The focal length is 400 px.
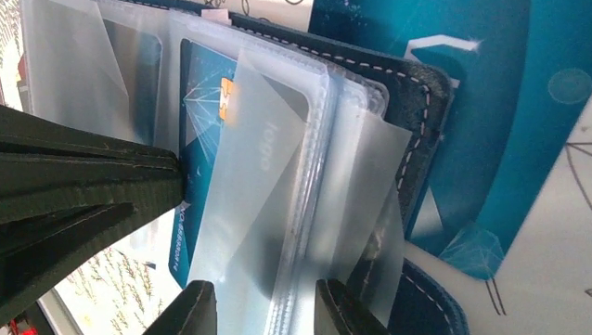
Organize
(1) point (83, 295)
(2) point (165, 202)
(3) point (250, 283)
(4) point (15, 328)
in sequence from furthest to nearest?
(4) point (15, 328), (1) point (83, 295), (2) point (165, 202), (3) point (250, 283)

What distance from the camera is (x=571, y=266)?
2.78 inches

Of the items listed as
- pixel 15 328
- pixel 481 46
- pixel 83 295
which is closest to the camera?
pixel 481 46

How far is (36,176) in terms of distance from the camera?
0.093 m

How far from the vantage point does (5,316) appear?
0.111 meters

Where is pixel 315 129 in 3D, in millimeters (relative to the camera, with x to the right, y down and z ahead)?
(3, -7, 77)

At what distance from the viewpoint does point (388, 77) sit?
78mm

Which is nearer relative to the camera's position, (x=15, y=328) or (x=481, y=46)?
(x=481, y=46)

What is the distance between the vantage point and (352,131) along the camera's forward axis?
75 millimetres

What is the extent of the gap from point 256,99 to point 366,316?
0.049 m

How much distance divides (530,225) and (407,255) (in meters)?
0.025

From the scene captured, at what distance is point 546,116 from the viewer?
2.63 inches

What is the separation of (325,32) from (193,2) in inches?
1.89

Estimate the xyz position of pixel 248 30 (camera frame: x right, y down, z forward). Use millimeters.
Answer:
(-12, -35, 100)

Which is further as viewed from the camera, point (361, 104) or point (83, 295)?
point (83, 295)

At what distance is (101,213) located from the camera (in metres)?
0.120

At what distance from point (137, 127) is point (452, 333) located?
0.111 metres

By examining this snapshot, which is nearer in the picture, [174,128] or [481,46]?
[481,46]

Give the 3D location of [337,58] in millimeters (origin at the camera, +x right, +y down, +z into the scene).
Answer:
(9, -23, 85)

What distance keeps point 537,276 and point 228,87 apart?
0.242ft

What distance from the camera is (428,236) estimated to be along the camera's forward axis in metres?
0.085

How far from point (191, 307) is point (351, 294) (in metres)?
0.032

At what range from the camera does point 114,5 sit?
0.396 feet
